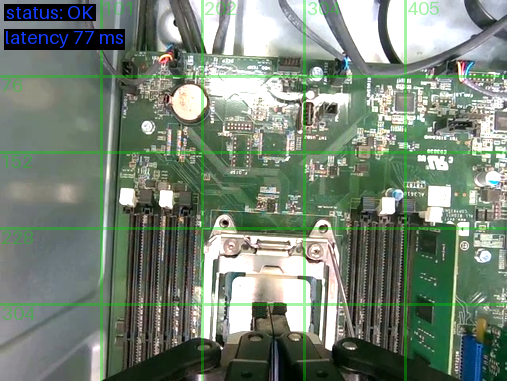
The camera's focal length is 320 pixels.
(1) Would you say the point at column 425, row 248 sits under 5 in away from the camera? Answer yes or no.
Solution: No
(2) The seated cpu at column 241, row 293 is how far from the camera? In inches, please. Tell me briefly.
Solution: Looks like 6.7 in.
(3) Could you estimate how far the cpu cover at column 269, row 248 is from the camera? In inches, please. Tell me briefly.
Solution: 6.8 in, roughly.
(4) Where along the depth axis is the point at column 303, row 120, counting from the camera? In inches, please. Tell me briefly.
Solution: Roughly 6.7 in.
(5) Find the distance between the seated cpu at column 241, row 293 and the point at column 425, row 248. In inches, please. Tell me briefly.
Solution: approx 3.9 in
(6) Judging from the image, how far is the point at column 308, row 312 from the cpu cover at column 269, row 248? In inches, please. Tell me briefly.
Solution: They're about 1.6 in apart.
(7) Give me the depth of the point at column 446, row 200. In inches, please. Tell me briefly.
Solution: 7.0 in or so.
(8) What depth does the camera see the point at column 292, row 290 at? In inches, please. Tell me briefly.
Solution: 6.7 in, roughly.
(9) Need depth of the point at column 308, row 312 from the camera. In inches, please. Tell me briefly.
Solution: It's 6.7 in away.
